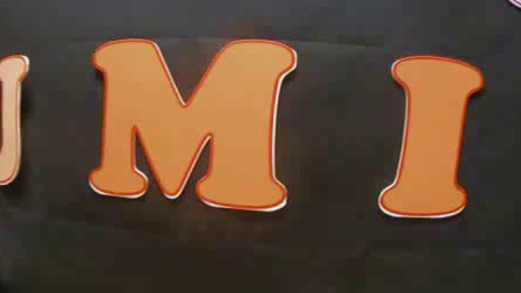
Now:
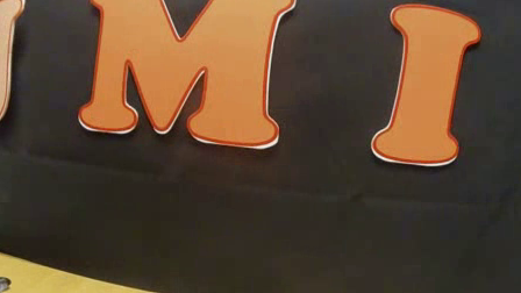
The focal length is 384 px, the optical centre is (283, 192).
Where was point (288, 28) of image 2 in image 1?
[291, 89]
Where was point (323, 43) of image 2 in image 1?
[326, 102]
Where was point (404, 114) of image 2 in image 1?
[410, 169]
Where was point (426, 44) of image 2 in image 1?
[428, 97]
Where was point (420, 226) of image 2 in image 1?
[431, 276]
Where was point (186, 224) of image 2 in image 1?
[200, 283]
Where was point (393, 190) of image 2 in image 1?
[402, 243]
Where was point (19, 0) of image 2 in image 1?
[23, 60]
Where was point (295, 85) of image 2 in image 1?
[300, 145]
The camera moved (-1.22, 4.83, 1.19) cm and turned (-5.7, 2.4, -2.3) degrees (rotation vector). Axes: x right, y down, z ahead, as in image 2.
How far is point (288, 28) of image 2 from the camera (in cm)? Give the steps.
Same point in image 1: (291, 89)
Lens distortion: too large to triangulate
Estimated depth ~ 55.6 cm
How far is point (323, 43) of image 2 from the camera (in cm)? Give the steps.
Same point in image 1: (326, 102)
Lens distortion: too large to triangulate
Estimated depth ~ 56.3 cm
